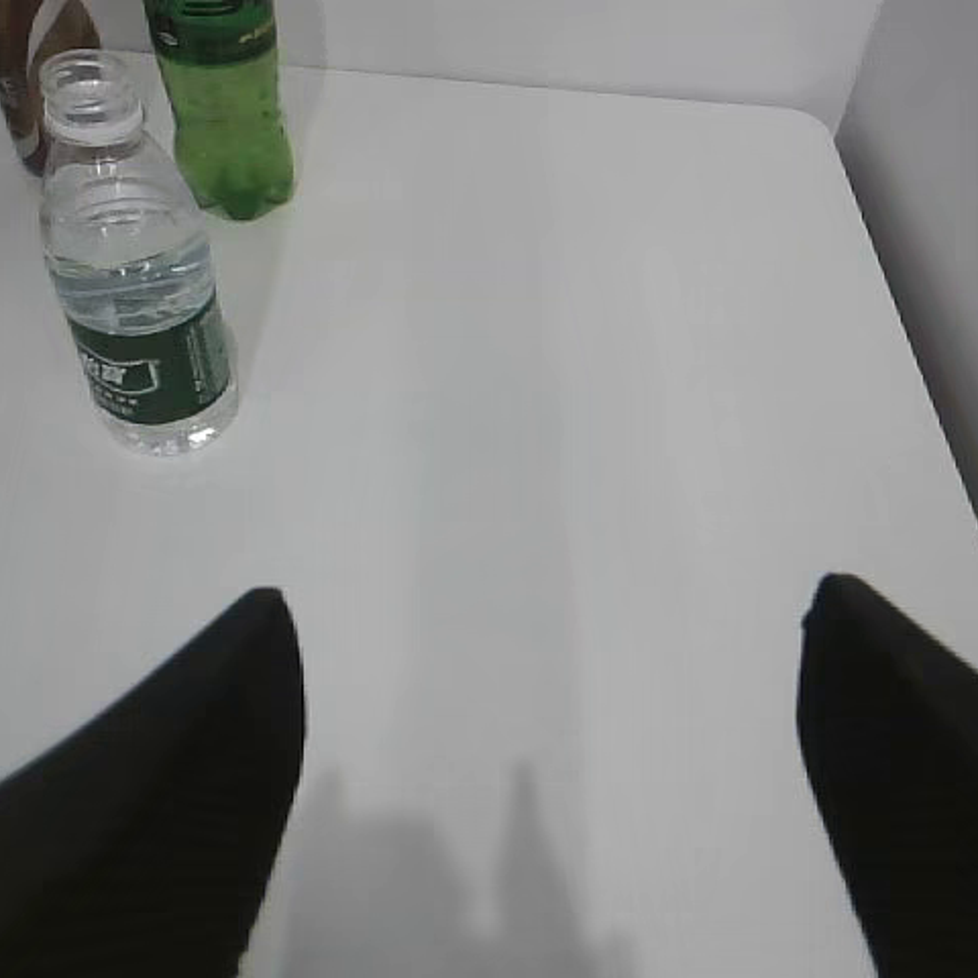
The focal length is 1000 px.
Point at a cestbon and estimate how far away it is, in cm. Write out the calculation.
Pixel: (131, 265)
Edge pixels: (62, 56), (193, 448)
Span in pixels = √((193 - 62)² + (448 - 56)²) = 413 px
True span ≈ 16.0 cm
Depth = focal length · true span / span in pixels = 1000 · 16.0 / 413 = 38.7 cm
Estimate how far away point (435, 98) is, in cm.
62.4
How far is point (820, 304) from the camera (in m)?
0.538
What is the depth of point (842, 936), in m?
0.336
